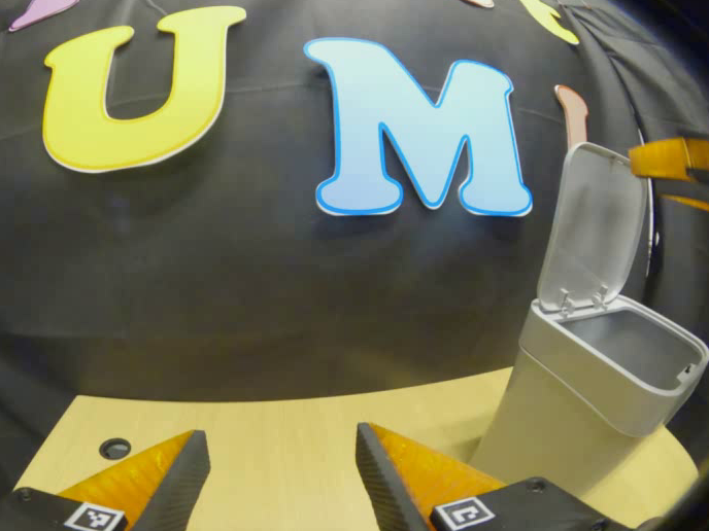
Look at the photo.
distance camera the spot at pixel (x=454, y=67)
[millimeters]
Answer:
456 mm
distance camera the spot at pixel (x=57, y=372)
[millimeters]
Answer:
391 mm
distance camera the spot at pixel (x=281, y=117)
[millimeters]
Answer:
409 mm
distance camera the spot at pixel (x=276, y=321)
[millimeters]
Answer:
485 mm
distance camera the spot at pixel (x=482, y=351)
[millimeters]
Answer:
627 mm
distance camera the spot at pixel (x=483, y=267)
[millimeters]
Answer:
563 mm
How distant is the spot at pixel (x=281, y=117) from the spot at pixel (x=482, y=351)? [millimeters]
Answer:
600 mm
